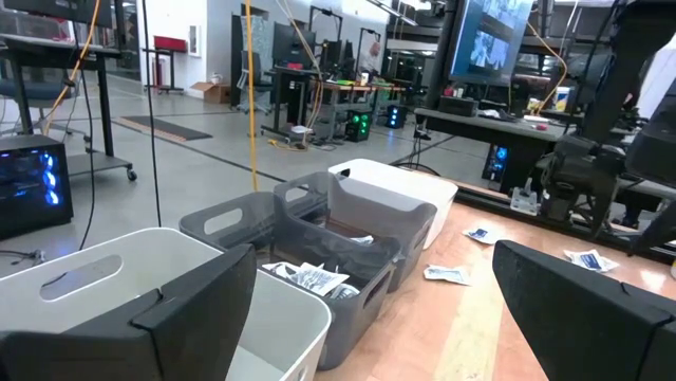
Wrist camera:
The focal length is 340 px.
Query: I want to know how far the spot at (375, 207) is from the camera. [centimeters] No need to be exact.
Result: ~51 centimeters
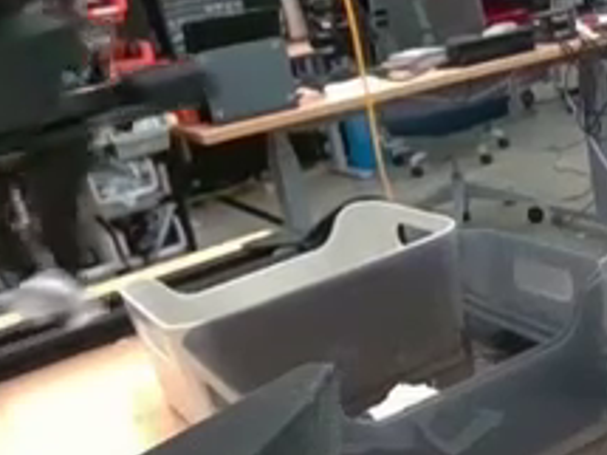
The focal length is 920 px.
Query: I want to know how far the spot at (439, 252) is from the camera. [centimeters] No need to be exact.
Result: ~57 centimeters
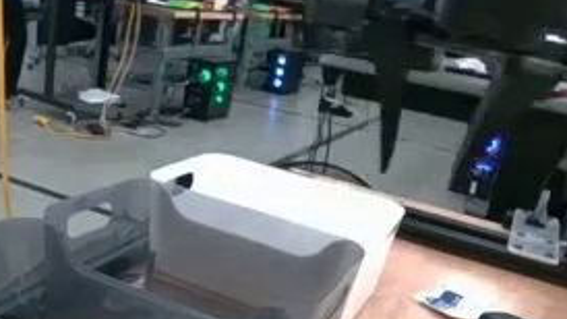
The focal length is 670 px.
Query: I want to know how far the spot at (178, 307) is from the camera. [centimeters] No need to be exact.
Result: ~37 centimeters
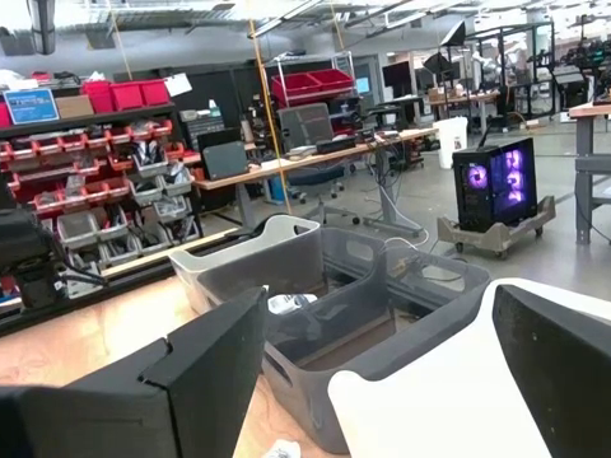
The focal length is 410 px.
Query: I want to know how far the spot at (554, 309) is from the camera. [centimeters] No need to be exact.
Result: ~8 centimeters
